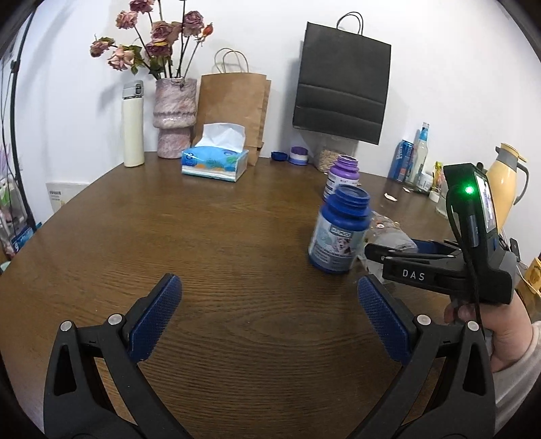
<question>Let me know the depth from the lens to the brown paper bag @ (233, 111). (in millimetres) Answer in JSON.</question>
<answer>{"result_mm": 515}</answer>
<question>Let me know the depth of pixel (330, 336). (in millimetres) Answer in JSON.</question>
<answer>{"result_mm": 165}</answer>
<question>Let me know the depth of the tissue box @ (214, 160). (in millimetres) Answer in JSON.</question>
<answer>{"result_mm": 417}</answer>
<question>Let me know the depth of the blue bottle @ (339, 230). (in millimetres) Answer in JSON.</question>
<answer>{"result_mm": 206}</answer>
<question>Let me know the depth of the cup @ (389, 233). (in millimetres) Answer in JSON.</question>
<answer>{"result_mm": 224}</answer>
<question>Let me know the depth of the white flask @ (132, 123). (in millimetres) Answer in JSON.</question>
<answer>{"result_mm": 410}</answer>
